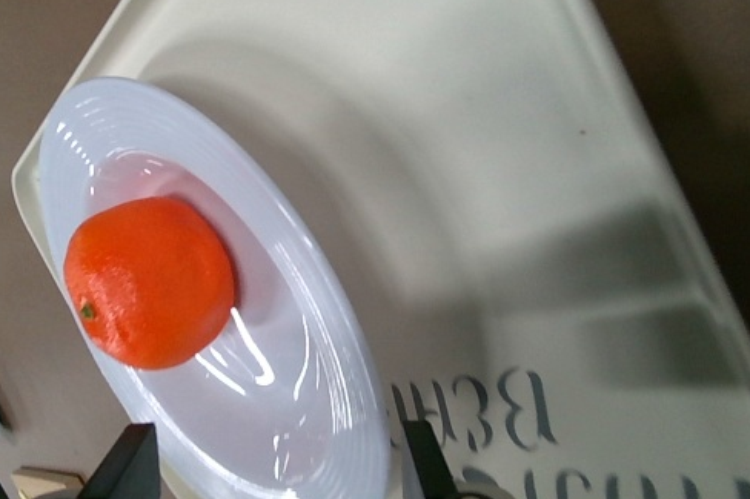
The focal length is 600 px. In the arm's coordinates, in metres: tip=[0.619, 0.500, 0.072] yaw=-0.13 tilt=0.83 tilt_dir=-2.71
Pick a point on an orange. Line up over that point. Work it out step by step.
Orange: at (149, 269)
Going straight down, the gripper lands at: (355, 379)
Error right in the image ≈ -0.095 m
Error up in the image ≈ 0.004 m
Image right, in the arm's axes = (cos(yaw), sin(yaw)) = (cos(-0.13), sin(-0.13)) = (0.992, -0.130)
Image up, in the arm's axes = (-sin(yaw), cos(yaw)) = (0.130, 0.992)
Move = error right × image right + error up × image up = -0.095 × (0.992, -0.130) + 0.004 × (0.130, 0.992) = (-0.094, 0.016) m
Target = tip + move = (0.619, 0.500) + (-0.094, 0.016) = (0.525, 0.516) m
Length of the move = √((-0.094)² + 0.016²) = 0.095 m
Lined up to begin with (within 0.02 m)? 0.095 ≥ 0.02, so no
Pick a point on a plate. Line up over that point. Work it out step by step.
Plate: at (272, 419)
Going straight down, the gripper lands at: (355, 379)
Error right in the image ≈ -0.077 m
Error up in the image ≈ -0.100 m
Image right, in the arm's axes = (cos(yaw), sin(yaw)) = (cos(-0.13), sin(-0.13)) = (0.992, -0.130)
Image up, in the arm's axes = (-sin(yaw), cos(yaw)) = (0.130, 0.992)
Move = error right × image right + error up × image up = -0.077 × (0.992, -0.130) + (-0.100) × (0.130, 0.992) = (-0.089, -0.089) m
Target = tip + move = (0.619, 0.500) + (-0.089, -0.089) = (0.530, 0.411) m
Length of the move = √((-0.089)² + (-0.089)²) = 0.126 m
Lined up to begin with (within 0.02 m)? 0.126 ≥ 0.02, so no
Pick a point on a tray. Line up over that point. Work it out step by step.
Tray: at (384, 28)
Going straight down, the gripper lands at: (355, 379)
Error right in the image ≈ -0.020 m, after correcting for the viewing angle (in raw pixels, the point is right of the landing spot)
Error up in the image ≈ 0.098 m
Image right, in the arm's axes = (cos(yaw), sin(yaw)) = (cos(-0.13), sin(-0.13)) = (0.992, -0.130)
Image up, in the arm's axes = (-sin(yaw), cos(yaw)) = (0.130, 0.992)
Move = error right × image right + error up × image up = -0.020 × (0.992, -0.130) + 0.098 × (0.130, 0.992) = (-0.007, 0.100) m
Target = tip + move = (0.619, 0.500) + (-0.007, 0.100) = (0.612, 0.600) m
Length of the move = √((-0.007)² + 0.100²) = 0.100 m
Lined up to begin with (within 0.02 m)? 0.100 ≥ 0.02, so no
